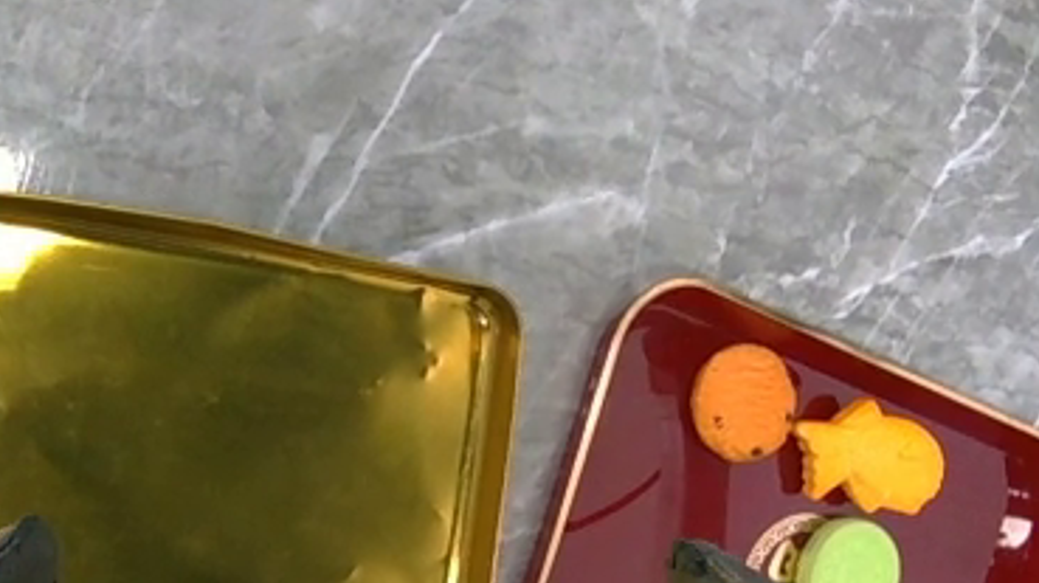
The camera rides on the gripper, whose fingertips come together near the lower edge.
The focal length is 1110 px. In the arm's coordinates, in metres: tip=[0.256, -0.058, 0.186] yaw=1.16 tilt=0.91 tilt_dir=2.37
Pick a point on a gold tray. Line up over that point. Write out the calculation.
Gold tray: at (254, 426)
Spot straight below the gripper: (127, 457)
Gap right in the picture ~ 0.037 m
Gap up in the picture ~ 0.008 m
Picture right, in the arm's axes = (cos(yaw), sin(yaw)) = (cos(1.16), sin(1.16)) = (0.399, 0.917)
Picture up, in the arm's axes = (-sin(yaw), cos(yaw)) = (-0.917, 0.399)
Move = gap right * picture right + gap up * picture up = 0.037 * (0.399, 0.917) + 0.008 * (-0.917, 0.399) = (0.007, 0.037) m
New position = tip + move = (0.256, -0.058) + (0.007, 0.037) = (0.263, -0.021) m
Distance to move = sqrt(0.007**2 + 0.037**2) = 0.038 m
Already lined up (within 0.02 m)? 0.038 >= 0.02, so no
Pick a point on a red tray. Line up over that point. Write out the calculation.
Red tray: at (995, 553)
Spot straight below the gripper: (127, 457)
Gap right in the picture ~ 0.342 m
Gap up in the picture ~ -0.047 m
Picture right, in the arm's axes = (cos(yaw), sin(yaw)) = (cos(1.16), sin(1.16)) = (0.399, 0.917)
Picture up, in the arm's axes = (-sin(yaw), cos(yaw)) = (-0.917, 0.399)
Move = gap right * picture right + gap up * picture up = 0.342 * (0.399, 0.917) + (-0.047) * (-0.917, 0.399) = (0.180, 0.295) m
New position = tip + move = (0.256, -0.058) + (0.180, 0.295) = (0.436, 0.237) m
Distance to move = sqrt(0.180**2 + 0.295**2) = 0.346 m
Already lined up (within 0.02 m)? 0.346 >= 0.02, so no
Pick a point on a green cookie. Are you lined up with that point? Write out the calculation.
Green cookie: at (848, 567)
Spot straight below the gripper: (127, 457)
Gap right in the picture ~ 0.257 m
Gap up in the picture ~ -0.046 m
Picture right, in the arm's axes = (cos(yaw), sin(yaw)) = (cos(1.16), sin(1.16)) = (0.399, 0.917)
Picture up, in the arm's axes = (-sin(yaw), cos(yaw)) = (-0.917, 0.399)
Move = gap right * picture right + gap up * picture up = 0.257 * (0.399, 0.917) + (-0.046) * (-0.917, 0.399) = (0.145, 0.217) m
New position = tip + move = (0.256, -0.058) + (0.145, 0.217) = (0.401, 0.159) m
Distance to move = sqrt(0.145**2 + 0.217**2) = 0.261 m
Lined up (within 0.02 m)? 0.261 >= 0.02, so no
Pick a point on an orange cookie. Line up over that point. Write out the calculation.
Orange cookie: at (744, 398)
Spot straight below the gripper: (127, 457)
Gap right in the picture ~ 0.207 m
Gap up in the picture ~ 0.016 m
Picture right, in the arm's axes = (cos(yaw), sin(yaw)) = (cos(1.16), sin(1.16)) = (0.399, 0.917)
Picture up, in the arm's axes = (-sin(yaw), cos(yaw)) = (-0.917, 0.399)
Move = gap right * picture right + gap up * picture up = 0.207 * (0.399, 0.917) + 0.016 * (-0.917, 0.399) = (0.068, 0.196) m
New position = tip + move = (0.256, -0.058) + (0.068, 0.196) = (0.324, 0.138) m
Distance to move = sqrt(0.068**2 + 0.196**2) = 0.207 m
Already lined up (within 0.02 m)? 0.207 >= 0.02, so no
